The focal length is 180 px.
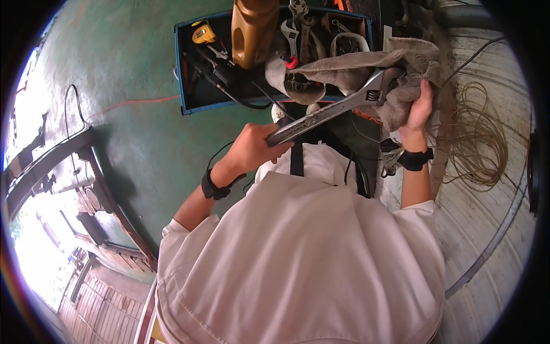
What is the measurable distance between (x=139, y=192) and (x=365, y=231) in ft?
6.91

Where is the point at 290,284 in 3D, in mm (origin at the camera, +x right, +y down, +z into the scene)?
(20, 125, 171)

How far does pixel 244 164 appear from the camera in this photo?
28.8 centimetres

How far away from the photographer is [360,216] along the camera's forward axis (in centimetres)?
33.6

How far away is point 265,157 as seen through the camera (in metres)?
0.30

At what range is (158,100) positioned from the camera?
1118mm

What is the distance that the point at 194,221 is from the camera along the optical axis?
0.30 meters

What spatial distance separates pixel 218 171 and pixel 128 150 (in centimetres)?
168.3

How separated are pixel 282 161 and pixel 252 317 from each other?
36.8 centimetres

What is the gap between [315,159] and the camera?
1.411 ft

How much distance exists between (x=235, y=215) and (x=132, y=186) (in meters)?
2.00

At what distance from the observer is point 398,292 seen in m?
0.15

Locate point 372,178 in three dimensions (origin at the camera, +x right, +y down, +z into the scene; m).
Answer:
(0.990, 0.050, 1.533)

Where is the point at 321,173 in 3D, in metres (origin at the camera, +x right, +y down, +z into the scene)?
(0.115, -0.002, 0.396)

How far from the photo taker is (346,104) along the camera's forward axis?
0.23m

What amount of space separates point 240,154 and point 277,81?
0.32 meters

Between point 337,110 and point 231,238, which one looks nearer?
point 231,238

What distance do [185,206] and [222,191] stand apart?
8.5 centimetres

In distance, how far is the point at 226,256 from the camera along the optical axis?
192 millimetres
